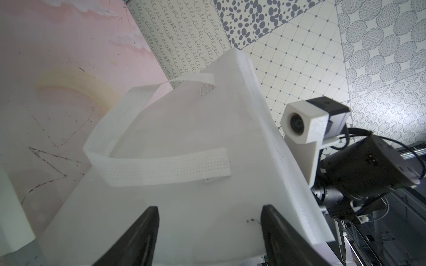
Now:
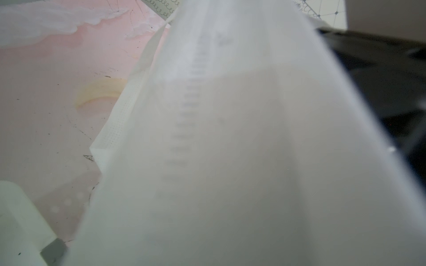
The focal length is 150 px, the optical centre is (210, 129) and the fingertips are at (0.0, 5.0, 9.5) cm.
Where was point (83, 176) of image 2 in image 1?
[23, 172]
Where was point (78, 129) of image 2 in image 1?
[31, 113]
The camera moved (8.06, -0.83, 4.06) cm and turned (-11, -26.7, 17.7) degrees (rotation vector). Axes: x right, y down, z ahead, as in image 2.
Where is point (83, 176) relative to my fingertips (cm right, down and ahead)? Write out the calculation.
Same point in image 1: (23, 172)
Lens distortion: small
Without the rotation = (23, 172) rotated by (11, 26.7, -17.7) degrees = (155, 162)
Shift in x = 155 - 83 = 72 px
Pixels from centre = 155 - 210 = -55 px
Depth = (focal length * move right - pixels from centre * move ahead) / shift = (150 * 8.06 - (-55) * 4.06) / 72 = (1209 - (-223.3)) / 72 = 1432.3 / 72 = 19.9 cm
Right of the camera ≈ -16.9 cm
Down from the camera ≈ 5.8 cm
Offset = (right, down, depth) - fingertips = (-16.9, 5.8, 19.9) - (0.0, 5.0, 9.5) = (-16.9, 0.8, 10.4) cm
Between the fingers? no
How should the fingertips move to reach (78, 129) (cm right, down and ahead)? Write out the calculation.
Same point in image 1: (31, 113)
Lens distortion: small
Without the rotation = (31, 113) rotated by (11, 26.7, -17.7) degrees = (143, 123)
Shift in x = 143 - 78 = 65 px
Pixels from centre = 143 - 210 = -67 px
Depth = (focal length * move right - pixels from centre * move ahead) / shift = (150 * 8.06 - (-67) * 4.06) / 65 = (1209 - (-272.02)) / 65 = 1481.02 / 65 = 22.8 cm
Right of the camera = (x - centre x) * depth / focal length = (78 - 210) * 22.8 / 150 = -20.1 cm
Down from the camera = (y - centre y) * depth / focal length = (129 - 129) * 22.8 / 150 = 0.0 cm
Offset = (right, down, depth) - fingertips = (-20.1, 0.0, 22.8) - (0.0, 5.0, 9.5) = (-20.1, -5.0, 13.3) cm
Between the fingers? no
